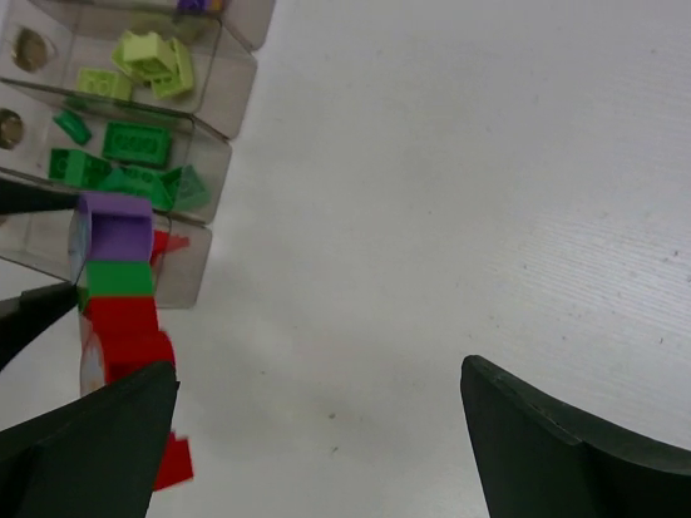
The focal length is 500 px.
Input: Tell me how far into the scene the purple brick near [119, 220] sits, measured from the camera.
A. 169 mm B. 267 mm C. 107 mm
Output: B
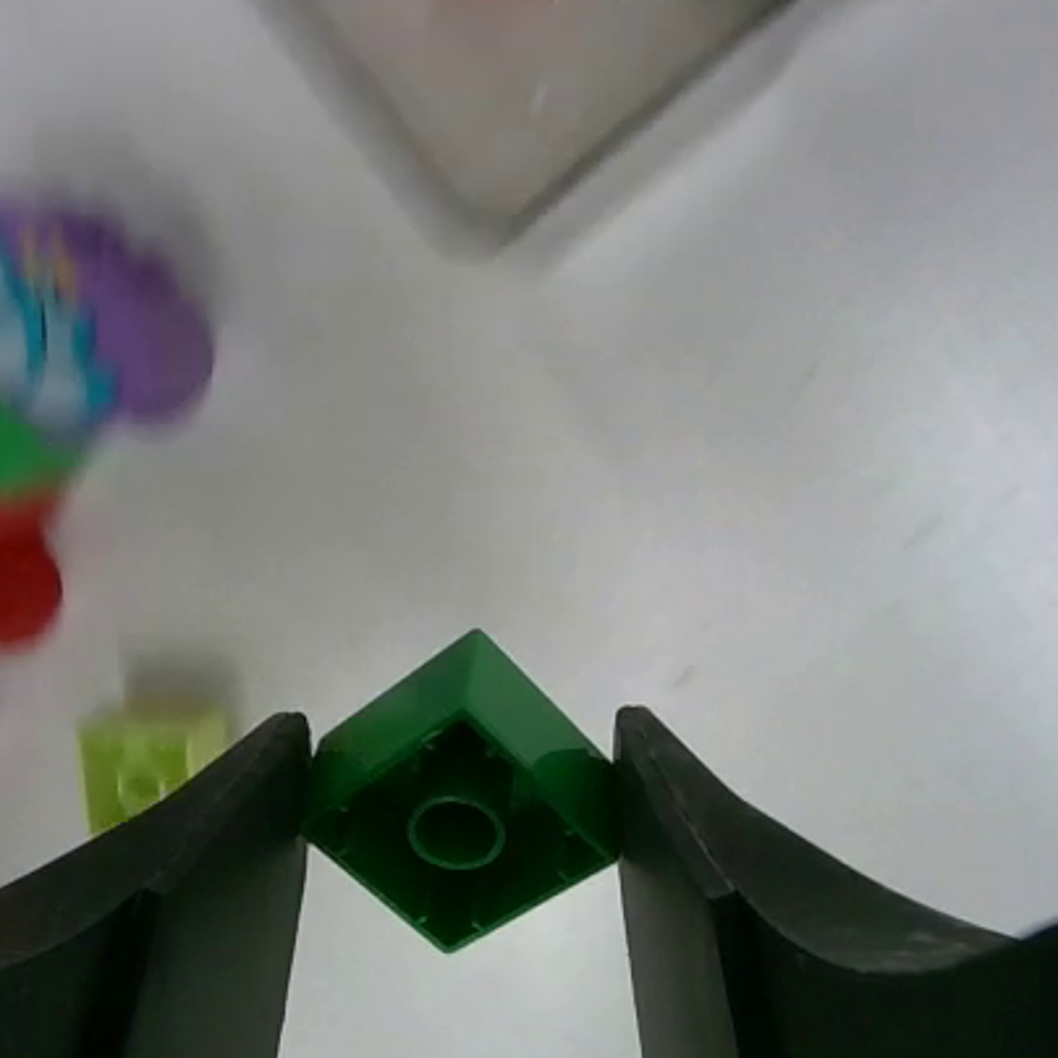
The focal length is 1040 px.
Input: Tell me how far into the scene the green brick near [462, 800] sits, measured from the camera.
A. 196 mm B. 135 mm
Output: B
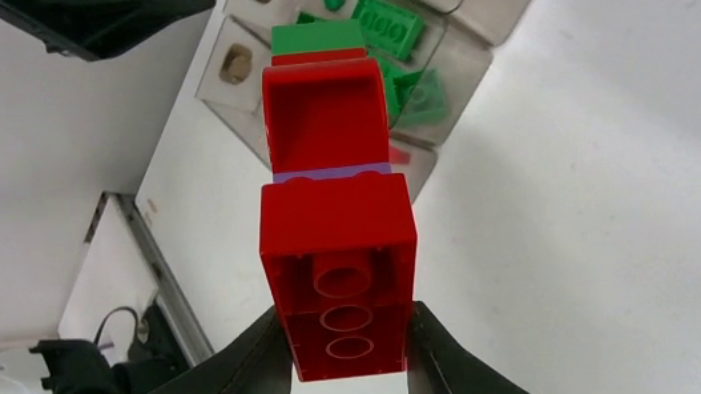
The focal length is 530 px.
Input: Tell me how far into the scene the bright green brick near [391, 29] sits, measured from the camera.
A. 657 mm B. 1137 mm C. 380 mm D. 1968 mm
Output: C
